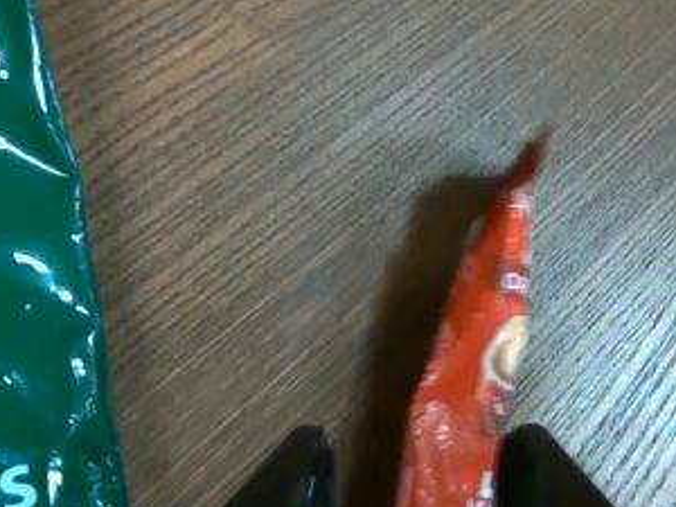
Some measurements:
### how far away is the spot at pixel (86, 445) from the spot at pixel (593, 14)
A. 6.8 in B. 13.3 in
A

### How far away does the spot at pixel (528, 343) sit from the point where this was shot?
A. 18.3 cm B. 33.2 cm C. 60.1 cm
A

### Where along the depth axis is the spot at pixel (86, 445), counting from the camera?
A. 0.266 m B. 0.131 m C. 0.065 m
B

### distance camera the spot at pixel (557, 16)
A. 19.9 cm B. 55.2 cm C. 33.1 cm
A

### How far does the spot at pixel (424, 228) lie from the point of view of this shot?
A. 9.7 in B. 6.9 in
B

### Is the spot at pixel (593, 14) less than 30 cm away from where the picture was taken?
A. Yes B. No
A

